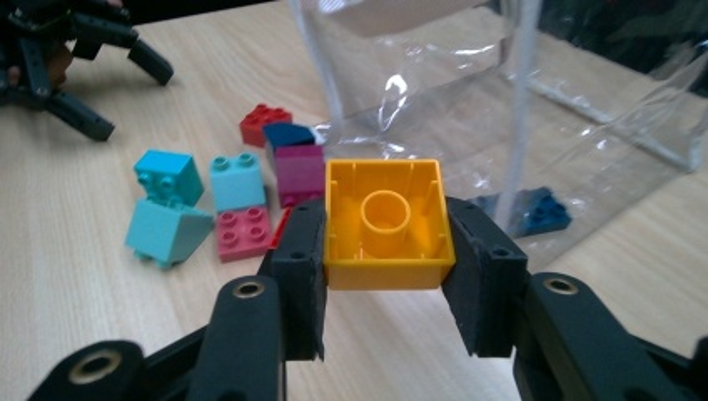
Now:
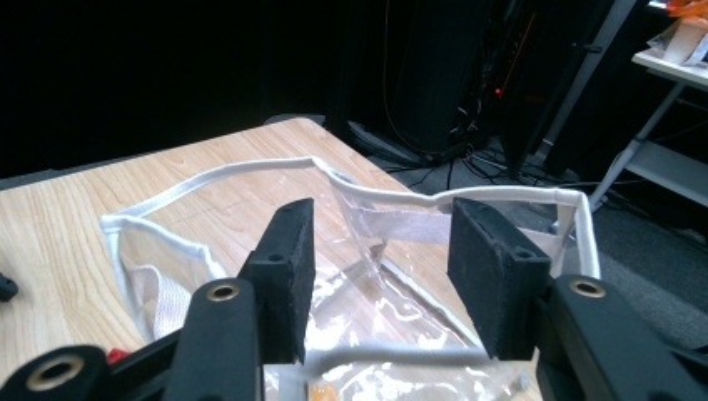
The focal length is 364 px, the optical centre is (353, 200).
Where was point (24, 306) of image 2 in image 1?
[177, 89]
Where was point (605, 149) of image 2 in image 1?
out of view
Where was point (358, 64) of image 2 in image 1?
out of view
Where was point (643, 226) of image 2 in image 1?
out of view
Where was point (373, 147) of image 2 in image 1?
hidden
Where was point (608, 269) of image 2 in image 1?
out of view
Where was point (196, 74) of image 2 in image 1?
out of view
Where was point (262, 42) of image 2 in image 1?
out of view
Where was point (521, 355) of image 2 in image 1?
on the gripper
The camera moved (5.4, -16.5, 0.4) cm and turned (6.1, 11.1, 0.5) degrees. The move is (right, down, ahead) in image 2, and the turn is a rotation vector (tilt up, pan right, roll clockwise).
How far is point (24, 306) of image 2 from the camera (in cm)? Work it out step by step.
In image 1: (177, 89)
Lens distortion: small
Corrected for the turn = (177, 89) rotated by (-6.1, -11.1, -0.5) degrees = (86, 121)
Parallax in y = 121 - 306 = -185 px
Pixels from centre = 121 - 200 = -79 px
Depth = (focal length * move down - pixels from centre * move ahead) / parallax = (364 * (-16.5) - (-79) * 0.4) / (-185) = (-6006 - (-31.6)) / (-185) = -5974.4 / (-185) = 32.3 cm
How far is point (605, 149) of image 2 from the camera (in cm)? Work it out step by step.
In image 1: out of view, so can't triangulate
Depth ~ 182.1 cm
